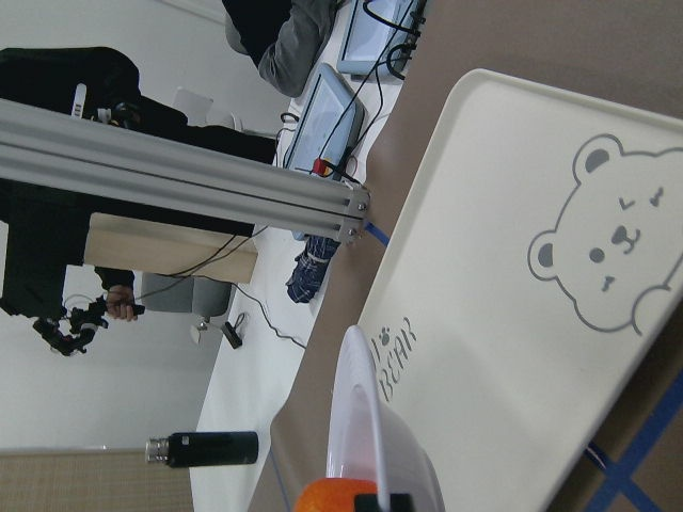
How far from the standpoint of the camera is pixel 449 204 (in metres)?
0.447

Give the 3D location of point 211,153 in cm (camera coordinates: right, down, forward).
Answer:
(-13.3, -10.3, 50.1)

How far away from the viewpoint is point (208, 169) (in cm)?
49.9

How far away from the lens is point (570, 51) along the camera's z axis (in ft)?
1.165

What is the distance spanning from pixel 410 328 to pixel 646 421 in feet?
0.743

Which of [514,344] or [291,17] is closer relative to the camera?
[514,344]

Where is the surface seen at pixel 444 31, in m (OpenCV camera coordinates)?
(0.103, -0.226, 0.498)

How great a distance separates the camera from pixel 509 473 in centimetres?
34.6

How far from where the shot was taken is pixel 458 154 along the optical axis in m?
0.447

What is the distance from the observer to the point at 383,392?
0.498 metres

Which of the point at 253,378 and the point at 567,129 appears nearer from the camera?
the point at 567,129

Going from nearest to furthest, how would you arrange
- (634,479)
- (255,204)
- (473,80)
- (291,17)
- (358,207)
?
(634,479), (473,80), (255,204), (358,207), (291,17)

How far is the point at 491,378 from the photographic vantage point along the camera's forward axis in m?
0.374

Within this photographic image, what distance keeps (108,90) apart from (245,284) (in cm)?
67.9

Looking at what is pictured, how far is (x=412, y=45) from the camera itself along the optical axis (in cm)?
68.0

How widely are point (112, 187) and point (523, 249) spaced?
1.228 ft

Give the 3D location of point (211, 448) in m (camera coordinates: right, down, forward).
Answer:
(-0.276, 0.409, 1.038)

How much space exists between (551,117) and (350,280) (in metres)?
0.303

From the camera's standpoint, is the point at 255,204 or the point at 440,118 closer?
the point at 440,118

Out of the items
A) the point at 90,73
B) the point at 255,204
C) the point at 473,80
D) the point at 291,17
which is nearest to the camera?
the point at 473,80

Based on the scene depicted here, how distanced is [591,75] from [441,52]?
0.194 m

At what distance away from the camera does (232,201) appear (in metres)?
0.521

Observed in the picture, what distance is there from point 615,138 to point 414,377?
260mm
